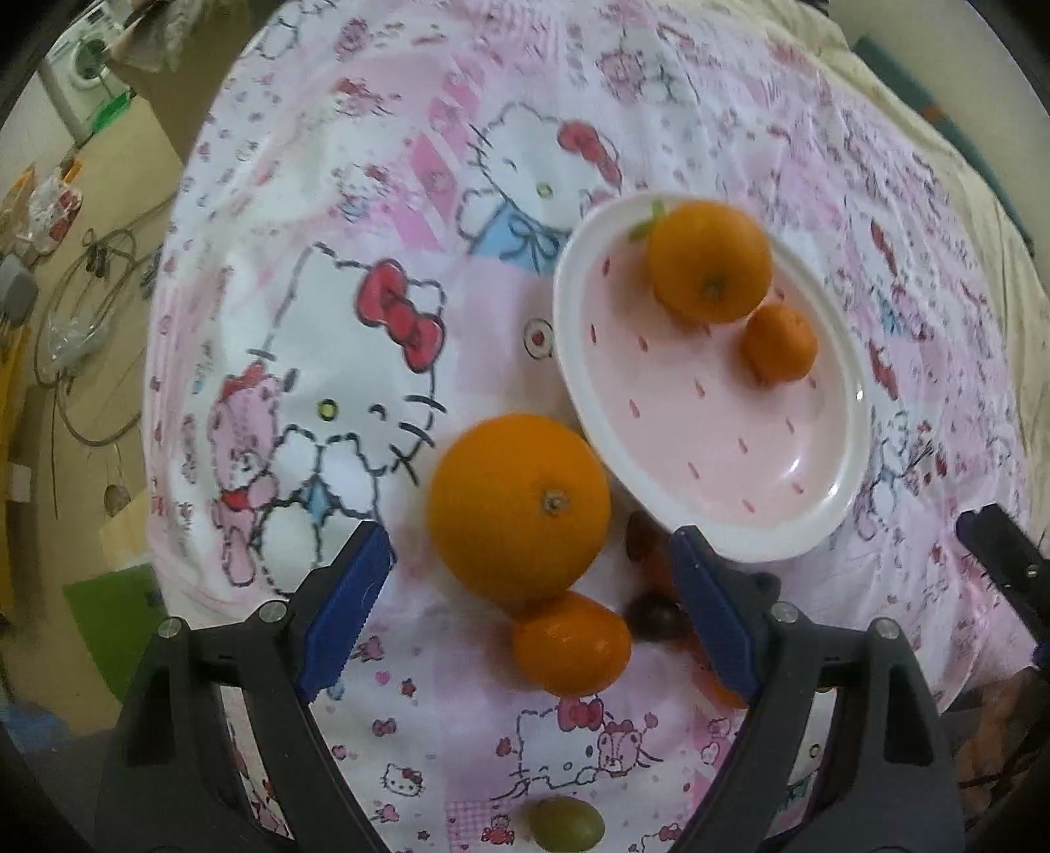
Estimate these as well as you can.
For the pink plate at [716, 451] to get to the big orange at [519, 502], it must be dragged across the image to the left.
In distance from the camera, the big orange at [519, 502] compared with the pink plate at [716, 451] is closer.
